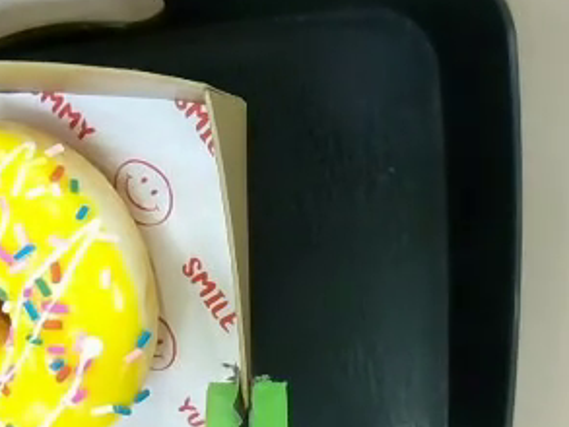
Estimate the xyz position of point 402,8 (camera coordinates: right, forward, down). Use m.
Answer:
(0.037, 0.211, -0.063)

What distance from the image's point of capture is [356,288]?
24.2 cm

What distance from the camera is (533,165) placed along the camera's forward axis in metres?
0.23

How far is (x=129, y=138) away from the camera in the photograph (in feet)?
0.55

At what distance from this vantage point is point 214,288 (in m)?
0.17

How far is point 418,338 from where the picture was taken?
0.25m

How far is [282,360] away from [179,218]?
0.334ft

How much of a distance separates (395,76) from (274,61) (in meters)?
0.04

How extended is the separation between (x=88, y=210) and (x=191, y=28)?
8.2cm

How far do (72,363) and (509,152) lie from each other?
0.14 metres

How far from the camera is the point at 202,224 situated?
16.7 cm

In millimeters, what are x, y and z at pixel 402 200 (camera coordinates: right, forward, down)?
(39, 232, -4)

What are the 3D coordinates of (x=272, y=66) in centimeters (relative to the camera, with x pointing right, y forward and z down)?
(-0.3, 22.1, -4.7)

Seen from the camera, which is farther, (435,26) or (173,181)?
(435,26)

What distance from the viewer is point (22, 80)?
16.7 cm

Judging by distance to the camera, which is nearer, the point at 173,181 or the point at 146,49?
the point at 173,181

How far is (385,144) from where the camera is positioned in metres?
0.23

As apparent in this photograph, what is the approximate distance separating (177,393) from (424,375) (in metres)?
0.11

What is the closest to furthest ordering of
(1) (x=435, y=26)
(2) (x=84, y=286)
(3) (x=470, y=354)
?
(2) (x=84, y=286) → (1) (x=435, y=26) → (3) (x=470, y=354)

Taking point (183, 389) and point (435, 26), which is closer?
point (183, 389)

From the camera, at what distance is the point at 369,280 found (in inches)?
9.50

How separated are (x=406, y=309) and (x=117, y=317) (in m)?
0.11

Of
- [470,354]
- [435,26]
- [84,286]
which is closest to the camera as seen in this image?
[84,286]
